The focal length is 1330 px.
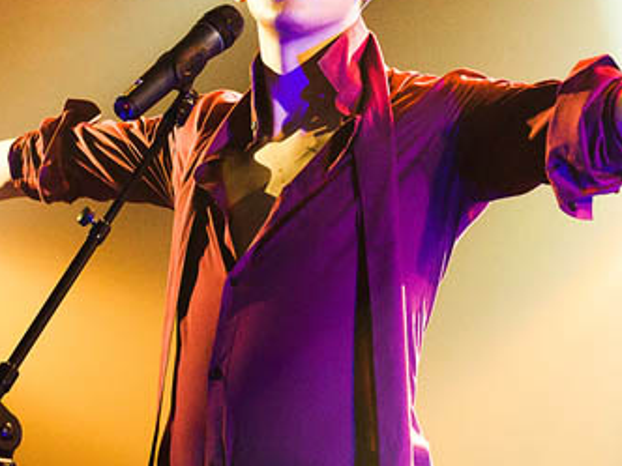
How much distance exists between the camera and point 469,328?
677 centimetres

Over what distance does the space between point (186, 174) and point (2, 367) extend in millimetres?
489

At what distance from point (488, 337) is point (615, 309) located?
65 centimetres

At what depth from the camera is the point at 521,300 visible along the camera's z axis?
6.73 metres

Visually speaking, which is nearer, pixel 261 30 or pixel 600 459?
pixel 261 30

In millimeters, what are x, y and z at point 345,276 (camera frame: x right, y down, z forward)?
(56, 70, 2170)

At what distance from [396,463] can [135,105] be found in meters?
0.85

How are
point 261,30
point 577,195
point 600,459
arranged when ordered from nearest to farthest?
1. point 577,195
2. point 261,30
3. point 600,459

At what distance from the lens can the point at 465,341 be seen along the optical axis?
6.77 metres

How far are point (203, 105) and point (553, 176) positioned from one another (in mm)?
793

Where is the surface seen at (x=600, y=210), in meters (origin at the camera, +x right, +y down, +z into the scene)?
(1.46, -0.11, 6.70)

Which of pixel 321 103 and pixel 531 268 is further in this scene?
pixel 531 268

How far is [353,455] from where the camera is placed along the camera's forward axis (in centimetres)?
208

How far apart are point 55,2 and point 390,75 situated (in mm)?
4599

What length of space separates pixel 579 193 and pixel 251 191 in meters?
0.60

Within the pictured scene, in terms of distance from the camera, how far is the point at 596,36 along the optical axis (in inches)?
258

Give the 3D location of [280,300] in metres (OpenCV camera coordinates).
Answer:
(-0.05, 0.11, 2.17)

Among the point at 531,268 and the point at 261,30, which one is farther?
the point at 531,268

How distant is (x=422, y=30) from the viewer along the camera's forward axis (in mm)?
6655

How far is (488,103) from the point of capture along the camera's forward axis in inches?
89.1

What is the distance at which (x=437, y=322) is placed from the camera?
269 inches

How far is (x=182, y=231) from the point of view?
7.89ft

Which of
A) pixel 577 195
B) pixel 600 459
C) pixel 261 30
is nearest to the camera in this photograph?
pixel 577 195
